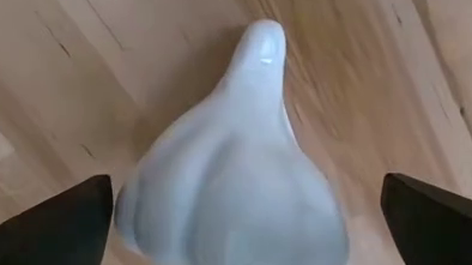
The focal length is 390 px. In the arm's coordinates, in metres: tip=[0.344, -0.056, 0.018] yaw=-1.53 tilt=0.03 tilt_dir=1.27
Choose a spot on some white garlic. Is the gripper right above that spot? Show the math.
White garlic: at (235, 208)
Going straight down, the gripper lands at: (256, 190)
Offset right in the image ≈ -0.006 m
Offset up in the image ≈ 0.000 m
Image right, in the arm's axes = (cos(yaw), sin(yaw)) = (cos(-1.53), sin(-1.53)) = (0.041, -0.999)
Image up, in the arm's axes = (-sin(yaw), cos(yaw)) = (0.999, 0.041)
Move = offset right · image right + offset up · image up = -0.006 · (0.041, -0.999) + 0.000 · (0.999, 0.041) = (0.000, 0.006) m
New position = tip + move = (0.344, -0.056) + (0.000, 0.006) = (0.344, -0.050) m
Distance to move = √(0.000² + 0.006²) = 0.006 m
Lined up (within 0.02 m)? 0.006 < 0.02, so yes
